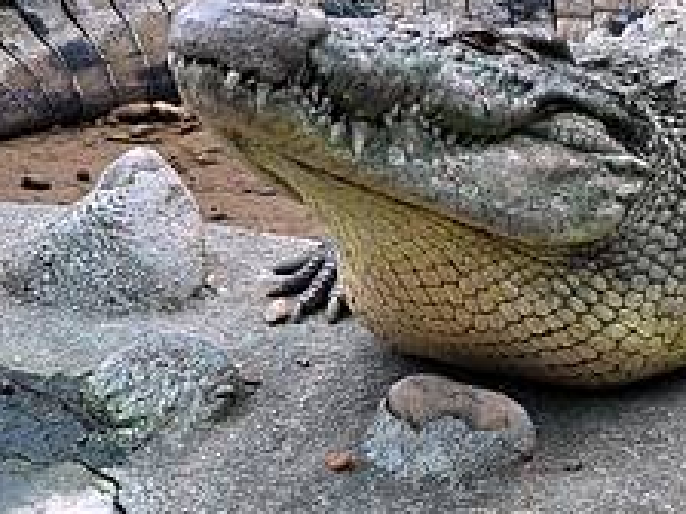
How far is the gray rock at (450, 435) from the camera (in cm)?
247.3
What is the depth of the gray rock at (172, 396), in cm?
267.4
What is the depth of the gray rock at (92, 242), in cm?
308.0
